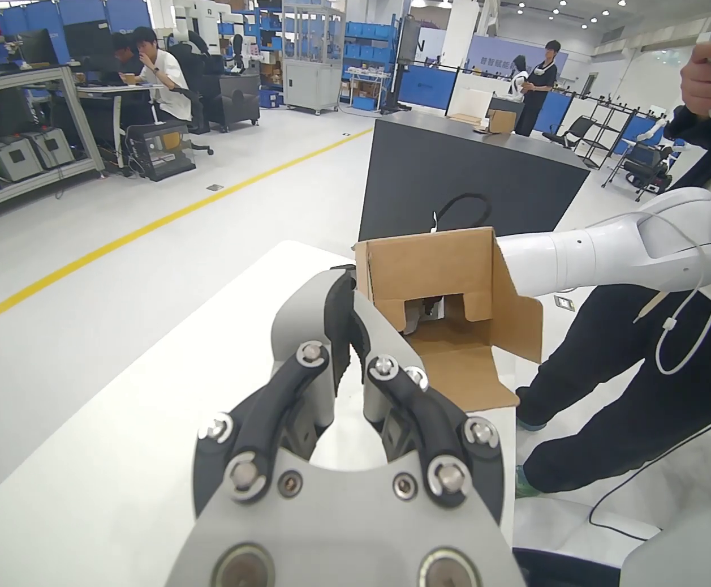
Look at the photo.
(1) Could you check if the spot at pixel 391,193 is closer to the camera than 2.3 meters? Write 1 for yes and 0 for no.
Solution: 1
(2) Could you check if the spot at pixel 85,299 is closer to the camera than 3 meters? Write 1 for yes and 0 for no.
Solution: 1
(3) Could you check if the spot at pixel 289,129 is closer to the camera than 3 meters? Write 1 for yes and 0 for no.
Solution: 0
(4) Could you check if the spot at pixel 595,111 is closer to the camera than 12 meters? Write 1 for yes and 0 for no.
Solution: 1
